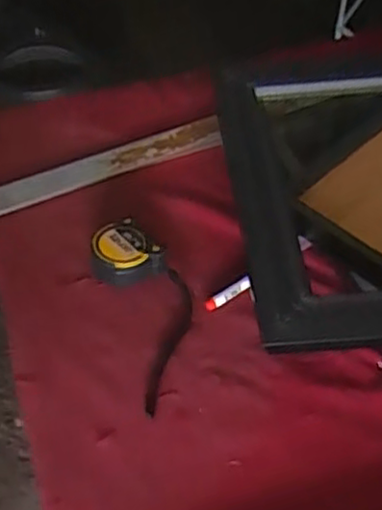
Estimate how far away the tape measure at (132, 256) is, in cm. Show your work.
Opposite edges: (91, 251), (164, 251)
Real span ~ 7.5 cm
Span in pixels = 164 - 91 = 73 px
Focal length ~ 700 px
Depth = focal length * real span / span in pixels = 700 * 7.5 / 73 = 71.9 cm
